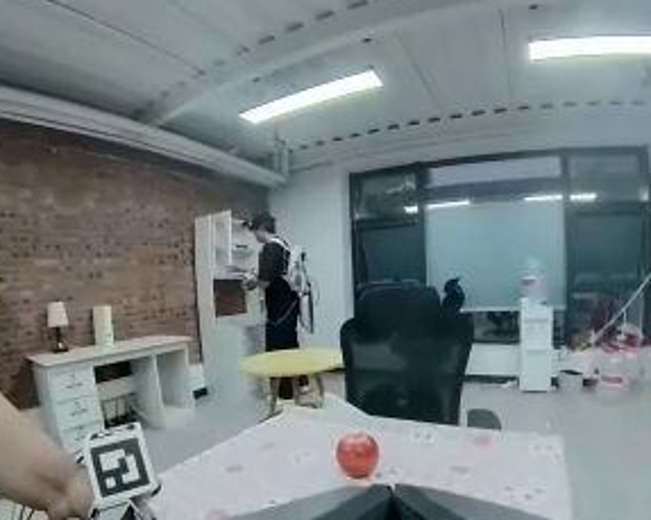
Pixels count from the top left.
- Depth of point (x=452, y=232) from the viewer, in feet?
= 12.7
- Find the distance between point (x=134, y=314) and the camera. [feet]
= 10.4
- Camera-to-point (x=640, y=466) range, in feet?
= 4.1
